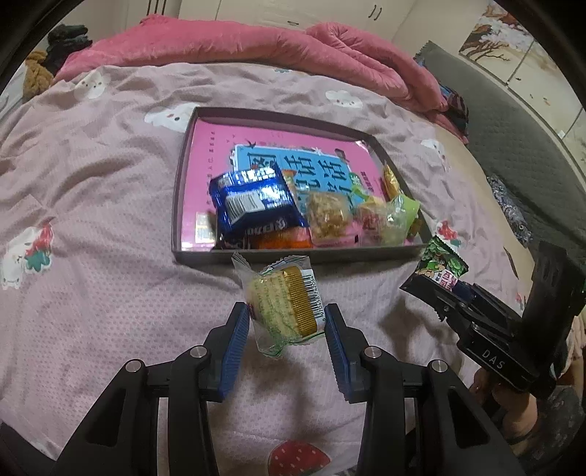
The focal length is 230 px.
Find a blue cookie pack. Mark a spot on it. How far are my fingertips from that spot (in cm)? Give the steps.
Where the fingertips would meet: pixel (288, 309), depth ~ 13.1 cm
Blue cookie pack: pixel (253, 199), depth ~ 17.6 cm
Ahead = object depth - fingertip depth = 17.6 - 13.1 = 4.5 cm
Right of the fingertips ~ -2.8 cm
Down from the fingertips ~ -7.6 cm
Distance = sqrt(ahead**2 + right**2 + down**2) = sqrt(4.5**2 + (-2.8)**2 + (-7.6)**2) = 9.3 cm
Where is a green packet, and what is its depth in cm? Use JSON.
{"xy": [440, 263], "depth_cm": 16.8}
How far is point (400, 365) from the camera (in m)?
0.065
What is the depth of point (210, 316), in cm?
16.0
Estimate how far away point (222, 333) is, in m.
0.085
